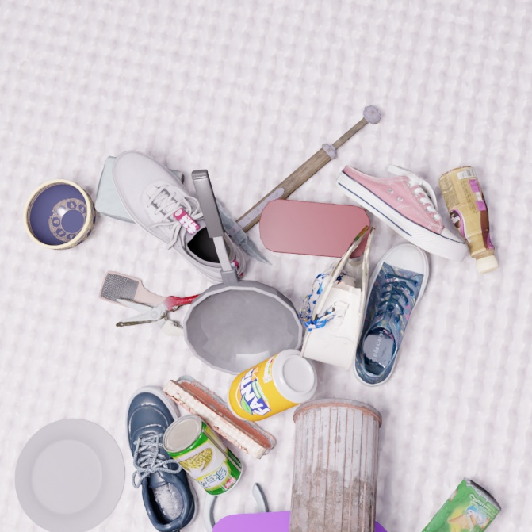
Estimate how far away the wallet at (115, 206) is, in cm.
118.2
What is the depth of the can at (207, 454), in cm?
107.4
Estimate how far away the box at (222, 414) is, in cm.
110.9
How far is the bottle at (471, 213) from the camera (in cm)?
113.2
